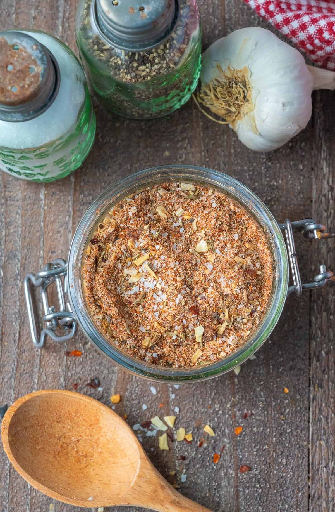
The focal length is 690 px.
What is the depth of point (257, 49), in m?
0.278
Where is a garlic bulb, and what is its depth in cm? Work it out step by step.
Location: (256, 87)
Edge pixels: (222, 38), (292, 136)
Apparent size = sqrt((292 - 222)**2 + (136 - 38)**2) = 120 px
Physical size ~ 4.9 cm
Depth = focal length * physical size / apparent size = 690 * 4.9 / 120 = 28.2 cm
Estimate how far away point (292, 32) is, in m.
0.294
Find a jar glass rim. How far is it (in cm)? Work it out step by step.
Location: (207, 181)
Edge pixels: (69, 287), (285, 250)
Apparent size = sqrt((285 - 69)**2 + (287 - 250)**2) = 219 px
Physical size ~ 8.7 cm
Depth = focal length * physical size / apparent size = 690 * 8.7 / 219 = 27.4 cm
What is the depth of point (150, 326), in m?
0.271
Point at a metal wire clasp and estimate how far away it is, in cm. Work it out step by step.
Location: (50, 313)
Edge pixels: (47, 263), (54, 340)
Apparent size = sqrt((54 - 47)**2 + (340 - 263)**2) = 77 px
Physical size ~ 3.2 cm
Depth = focal length * physical size / apparent size = 690 * 3.2 / 77 = 28.7 cm
